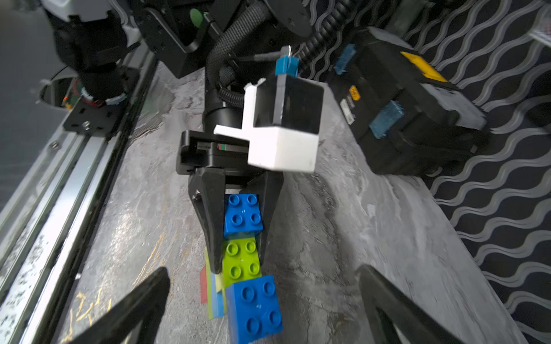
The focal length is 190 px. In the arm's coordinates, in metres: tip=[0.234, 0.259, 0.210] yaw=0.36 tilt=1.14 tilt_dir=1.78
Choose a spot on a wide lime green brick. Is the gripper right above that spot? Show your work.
Wide lime green brick: at (240, 262)
Spot straight below the gripper: (245, 292)
Offset right in the picture: about -0.004 m
Offset up in the picture: about 0.021 m
Picture right, in the arm's axes = (cos(yaw), sin(yaw)) = (cos(0.36), sin(0.36)) = (0.936, 0.352)
Picture up, in the arm's axes = (-sin(yaw), cos(yaw)) = (-0.352, 0.936)
Move = offset right * picture right + offset up * picture up = -0.004 * (0.936, 0.352) + 0.021 * (-0.352, 0.936) = (-0.011, 0.018) m
New position = tip + move = (0.234, 0.259) + (-0.011, 0.018) = (0.223, 0.277) m
Distance to move = sqrt((-0.011)^2 + 0.018^2) = 0.021 m
Lined up (within 0.02 m)? 0.021 >= 0.02, so no
